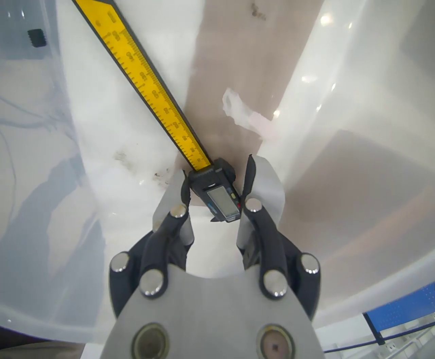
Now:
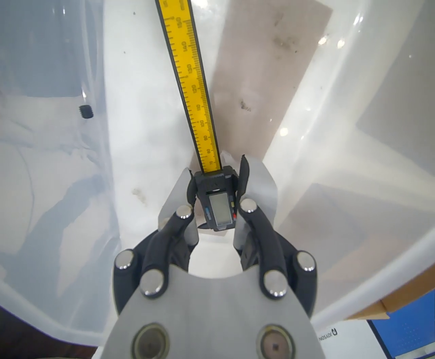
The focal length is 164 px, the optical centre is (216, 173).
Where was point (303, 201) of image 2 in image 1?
[327, 156]
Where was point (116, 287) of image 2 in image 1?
on the gripper
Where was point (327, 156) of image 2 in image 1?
[365, 90]
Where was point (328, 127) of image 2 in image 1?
[372, 44]
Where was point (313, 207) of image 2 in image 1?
[343, 160]
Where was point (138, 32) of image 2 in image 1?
out of view
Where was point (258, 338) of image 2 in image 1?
on the gripper
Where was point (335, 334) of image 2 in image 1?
hidden
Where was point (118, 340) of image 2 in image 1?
on the gripper
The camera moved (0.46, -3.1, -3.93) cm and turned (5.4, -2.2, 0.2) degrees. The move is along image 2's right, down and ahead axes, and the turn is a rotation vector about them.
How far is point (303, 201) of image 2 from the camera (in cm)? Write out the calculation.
In image 1: (327, 156)
Lens distortion: small
With the camera's turn undone = (327, 156) rotated by (-5.4, 2.2, -0.2) degrees = (336, 171)
Shift in x = 336 - 303 = 33 px
Pixels from centre = 336 - 216 = 120 px
Depth = (focal length · move right - pixels from centre · move ahead) / shift = (164 · 0.46 - 120 · (-3.93)) / 33 = (75.44 - (-471.6)) / 33 = 547.04 / 33 = 16.6 cm
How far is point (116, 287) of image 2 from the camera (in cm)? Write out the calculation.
In image 1: it moves with the camera, so can't triangulate
Estimated depth ≈ 6.0 cm
